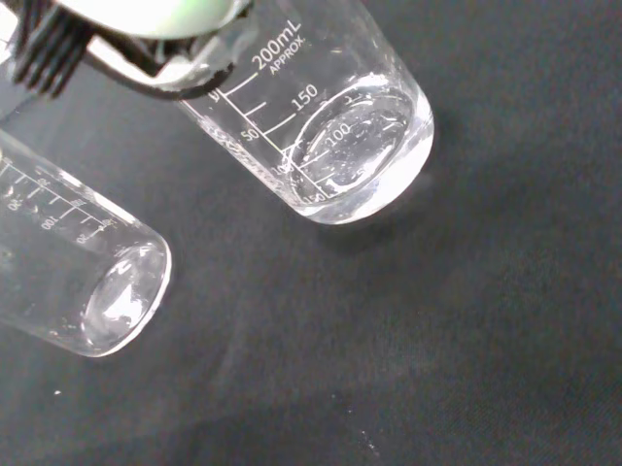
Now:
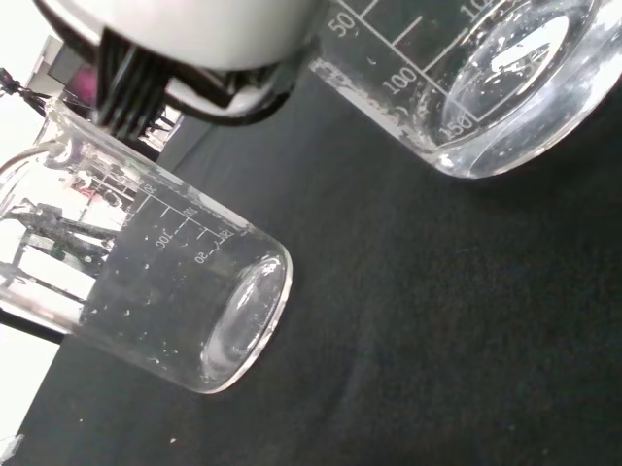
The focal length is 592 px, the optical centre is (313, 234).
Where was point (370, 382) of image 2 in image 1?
[241, 360]
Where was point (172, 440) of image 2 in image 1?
[57, 392]
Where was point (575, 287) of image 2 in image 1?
[376, 315]
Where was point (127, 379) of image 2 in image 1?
out of view
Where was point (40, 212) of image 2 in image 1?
out of view
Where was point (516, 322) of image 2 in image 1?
[341, 331]
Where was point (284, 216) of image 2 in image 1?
[158, 206]
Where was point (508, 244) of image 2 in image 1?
[340, 277]
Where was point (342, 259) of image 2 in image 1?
[217, 260]
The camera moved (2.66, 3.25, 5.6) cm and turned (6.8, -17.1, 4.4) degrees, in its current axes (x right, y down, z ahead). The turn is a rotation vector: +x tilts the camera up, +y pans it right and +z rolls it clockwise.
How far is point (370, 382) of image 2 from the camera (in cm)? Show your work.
Same point in image 1: (241, 360)
Lens distortion: small
Corrected for the turn = (241, 360) rotated by (-6.8, 17.1, -4.4) degrees = (433, 436)
Shift in x = 433 - 370 = 63 px
Pixels from centre = 433 - 313 = 120 px
Depth = (focal length × move right - pixels from centre × move ahead) / shift = (592 × 2.66 - 120 × 5.6) / 63 = (1574.72 - 672) / 63 = 902.72 / 63 = 14.3 cm
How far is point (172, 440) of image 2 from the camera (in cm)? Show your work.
Same point in image 1: (57, 392)
Lens distortion: small
Corrected for the turn = (57, 392) rotated by (-6.8, 17.1, -4.4) degrees = (257, 467)
Shift in x = 257 - 172 = 85 px
Pixels from centre = 257 - 313 = -56 px
Depth = (focal length × move right - pixels from centre × move ahead) / shift = (592 × 2.66 - (-56) × 5.6) / 85 = (1574.72 - (-313.6)) / 85 = 1888.32 / 85 = 22.2 cm
